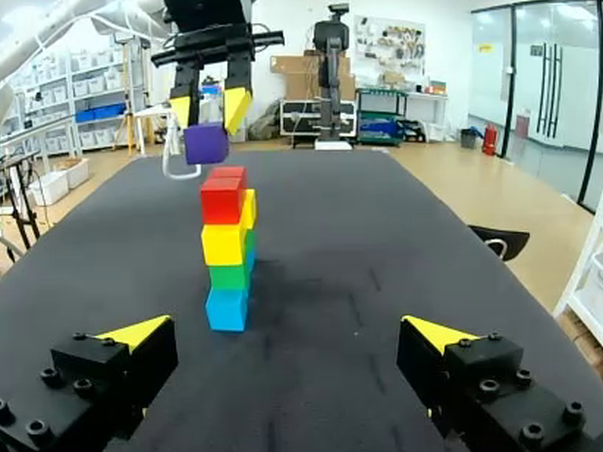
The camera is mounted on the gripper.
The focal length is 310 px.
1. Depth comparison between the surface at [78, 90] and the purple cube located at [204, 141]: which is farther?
surface at [78, 90]
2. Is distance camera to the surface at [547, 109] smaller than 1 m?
no
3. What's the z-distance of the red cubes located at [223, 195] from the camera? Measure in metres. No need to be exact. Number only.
0.23
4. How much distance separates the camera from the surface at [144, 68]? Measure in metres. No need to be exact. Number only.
3.68
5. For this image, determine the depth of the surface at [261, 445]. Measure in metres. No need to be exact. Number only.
0.16
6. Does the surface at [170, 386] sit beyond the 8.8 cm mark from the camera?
yes
